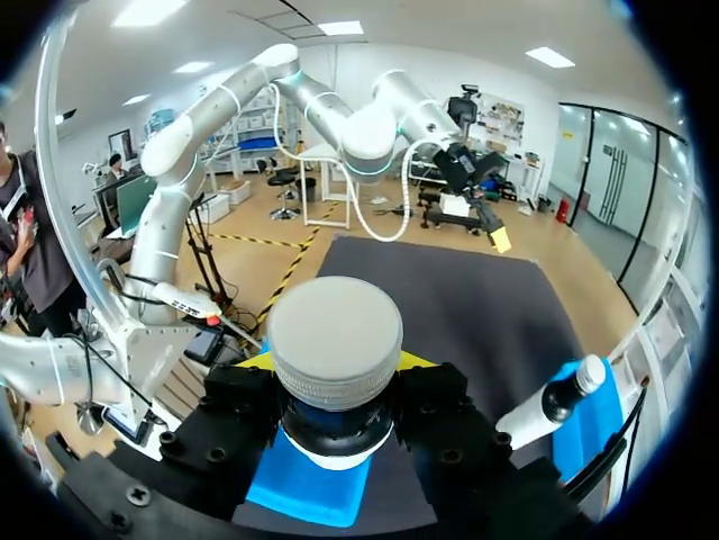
[request] Can you tell how far the cap located at <335, 333> is from the camera? Report lengths in centimetres. Leave out the unit.
[reply] 6.9
[request] What's the depth to the spot at <342, 215>? Report lengths in centimetres. Leave out the unit.
[reply] 254.3
[request] Find the depth of the spot at <494, 287>. Report lengths in centimetres. Leave out the unit.
[reply] 52.1
[request] So how far away from us is the spot at <344, 82> in this picture? Report lengths in centimetres. Leave out the unit.
[reply] 323.0
[request] please estimate depth for the spot at <460, 251>
Report lengths in centimetres. Leave out the unit.
[reply] 64.5
